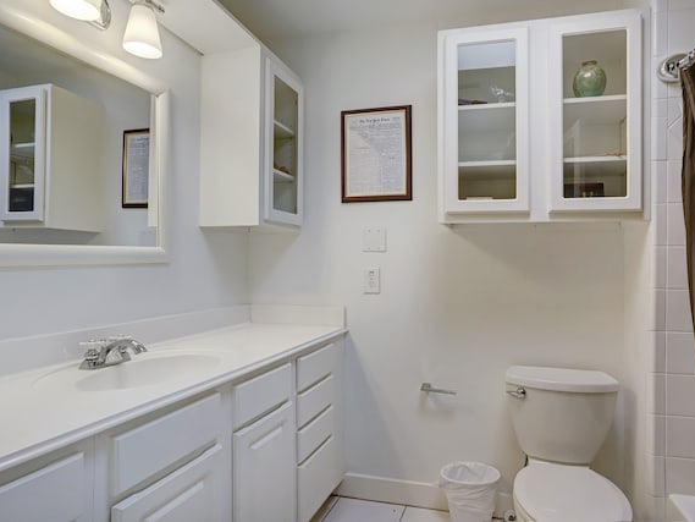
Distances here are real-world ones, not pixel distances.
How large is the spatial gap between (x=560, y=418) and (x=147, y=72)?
6.96 ft

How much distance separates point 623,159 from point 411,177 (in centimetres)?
90

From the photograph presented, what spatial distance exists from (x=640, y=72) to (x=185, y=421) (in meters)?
1.94

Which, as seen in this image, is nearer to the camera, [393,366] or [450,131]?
[450,131]

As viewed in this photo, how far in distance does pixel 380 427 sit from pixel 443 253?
3.06 ft

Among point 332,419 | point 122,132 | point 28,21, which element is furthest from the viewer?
point 332,419

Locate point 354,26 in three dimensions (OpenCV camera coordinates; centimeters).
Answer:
(4, -120, 236)

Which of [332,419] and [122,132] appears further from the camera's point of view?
[332,419]

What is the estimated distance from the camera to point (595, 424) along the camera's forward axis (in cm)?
186

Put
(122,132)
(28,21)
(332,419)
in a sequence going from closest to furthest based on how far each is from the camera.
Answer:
1. (28,21)
2. (122,132)
3. (332,419)

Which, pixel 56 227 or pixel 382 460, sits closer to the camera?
pixel 56 227

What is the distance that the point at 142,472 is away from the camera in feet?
3.32

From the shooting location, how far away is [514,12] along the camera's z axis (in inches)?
86.8

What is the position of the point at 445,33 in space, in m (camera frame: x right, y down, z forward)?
(0.41, -0.95, 1.95)

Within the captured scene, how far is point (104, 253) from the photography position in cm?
154

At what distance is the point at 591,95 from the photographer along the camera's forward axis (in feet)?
6.04

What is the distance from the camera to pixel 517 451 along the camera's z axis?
219 centimetres

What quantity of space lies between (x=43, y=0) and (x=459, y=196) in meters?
1.58

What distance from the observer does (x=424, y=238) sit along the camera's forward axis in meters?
2.30

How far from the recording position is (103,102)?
1.59 m

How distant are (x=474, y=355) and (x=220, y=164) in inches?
58.7

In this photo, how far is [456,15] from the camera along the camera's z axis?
226cm

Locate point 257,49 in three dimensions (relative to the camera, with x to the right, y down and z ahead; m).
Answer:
(-0.40, -0.93, 2.01)
